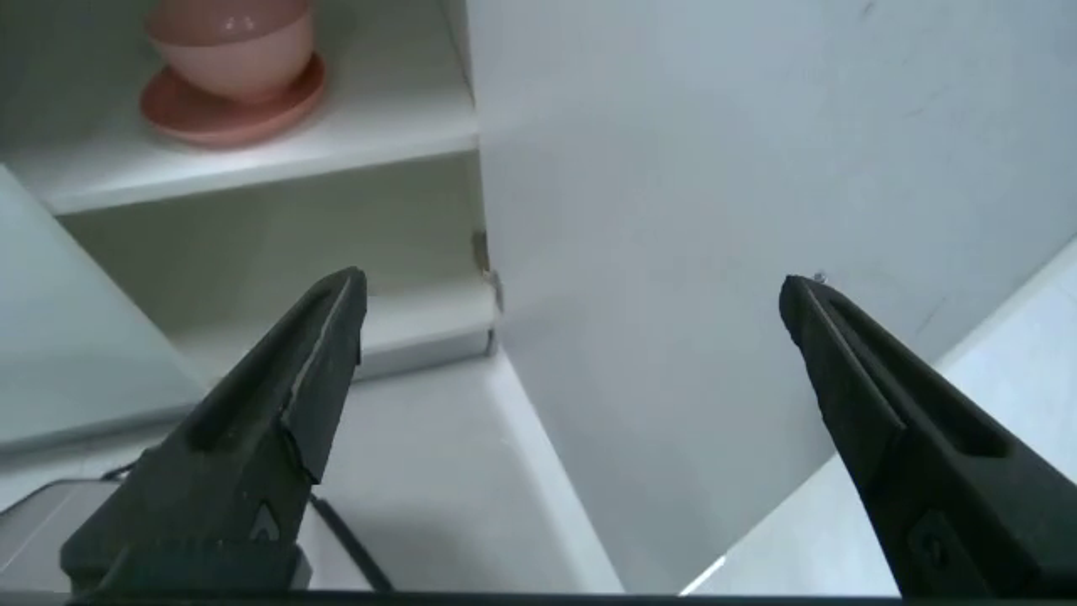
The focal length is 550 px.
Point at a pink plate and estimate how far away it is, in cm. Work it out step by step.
Location: (207, 120)
Edges: (142, 112), (320, 96)
Apparent size = √((320 − 142)² + (112 − 96)²) = 179 px
Actual size ≈ 15.8 cm
Depth = focal length × actual size ÷ apparent size = 550 × 15.8 ÷ 179 = 48.5 cm
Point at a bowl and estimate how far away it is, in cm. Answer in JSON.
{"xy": [233, 44], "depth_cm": 47.0}
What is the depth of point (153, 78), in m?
0.543
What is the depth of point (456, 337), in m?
0.799
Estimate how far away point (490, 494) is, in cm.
71.8
